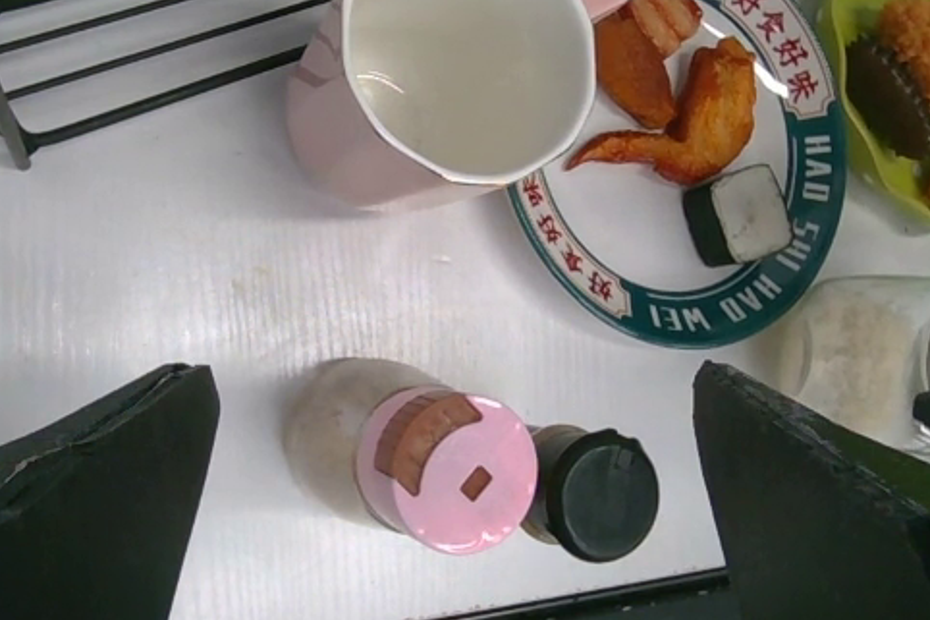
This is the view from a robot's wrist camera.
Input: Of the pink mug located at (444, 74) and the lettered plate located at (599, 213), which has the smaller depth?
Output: the pink mug
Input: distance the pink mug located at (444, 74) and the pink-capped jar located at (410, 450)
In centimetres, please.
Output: about 14.6 centimetres
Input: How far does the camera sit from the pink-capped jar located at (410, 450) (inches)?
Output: about 9.5 inches
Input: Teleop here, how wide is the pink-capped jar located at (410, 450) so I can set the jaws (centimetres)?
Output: about 4.6 centimetres
